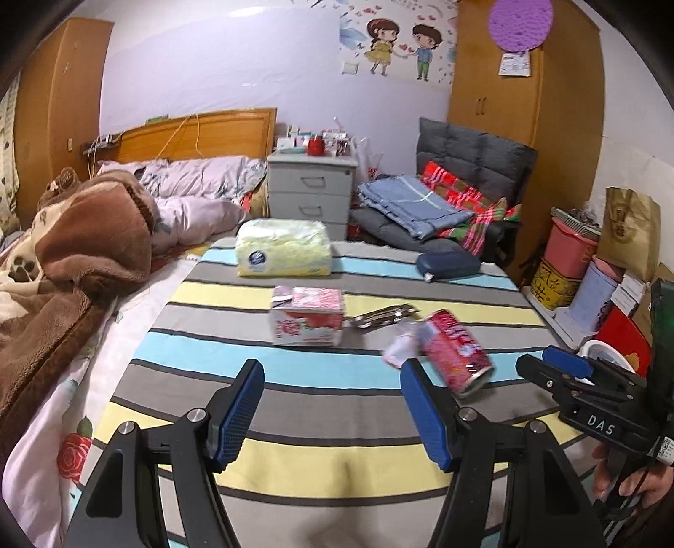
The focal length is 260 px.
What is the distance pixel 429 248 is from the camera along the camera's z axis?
0.648 m

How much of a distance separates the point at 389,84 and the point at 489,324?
1.518m

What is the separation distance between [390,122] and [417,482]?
1.622 metres

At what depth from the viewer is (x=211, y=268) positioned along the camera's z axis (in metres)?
0.357

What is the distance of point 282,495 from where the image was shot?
0.455 feet

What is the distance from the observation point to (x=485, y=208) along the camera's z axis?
736 mm

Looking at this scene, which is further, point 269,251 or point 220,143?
point 220,143

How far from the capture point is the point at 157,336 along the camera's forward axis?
0.782 feet

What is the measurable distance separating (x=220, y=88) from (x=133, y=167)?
697 millimetres

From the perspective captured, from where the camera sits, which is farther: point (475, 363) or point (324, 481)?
point (475, 363)

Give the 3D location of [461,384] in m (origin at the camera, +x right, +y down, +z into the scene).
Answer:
(0.116, 0.081, 0.205)

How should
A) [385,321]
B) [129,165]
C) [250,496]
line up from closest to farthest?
1. [250,496]
2. [385,321]
3. [129,165]

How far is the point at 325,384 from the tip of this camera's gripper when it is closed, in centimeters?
10.7

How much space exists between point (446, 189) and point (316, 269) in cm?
72.1

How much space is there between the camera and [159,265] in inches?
20.77

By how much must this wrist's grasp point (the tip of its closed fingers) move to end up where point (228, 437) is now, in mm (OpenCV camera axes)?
(-34, 12, -61)

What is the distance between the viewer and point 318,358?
0.251m

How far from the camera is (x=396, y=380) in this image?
0.779 feet

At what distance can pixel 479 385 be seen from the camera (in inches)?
8.34

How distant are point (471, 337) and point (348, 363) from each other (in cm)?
12.5

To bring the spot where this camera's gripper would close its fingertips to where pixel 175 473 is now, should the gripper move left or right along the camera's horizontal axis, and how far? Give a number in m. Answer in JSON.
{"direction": "left", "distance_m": 0.042}

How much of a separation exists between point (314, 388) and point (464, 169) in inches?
34.62

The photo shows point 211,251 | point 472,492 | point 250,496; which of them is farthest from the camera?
point 211,251

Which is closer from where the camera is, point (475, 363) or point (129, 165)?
point (475, 363)

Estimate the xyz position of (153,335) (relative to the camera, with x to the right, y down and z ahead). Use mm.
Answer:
(-205, 46, 239)

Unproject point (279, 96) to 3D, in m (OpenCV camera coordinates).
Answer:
(-0.312, -1.137, 1.138)

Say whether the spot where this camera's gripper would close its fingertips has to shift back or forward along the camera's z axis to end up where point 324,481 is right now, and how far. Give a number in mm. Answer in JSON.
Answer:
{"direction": "forward", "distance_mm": 22}
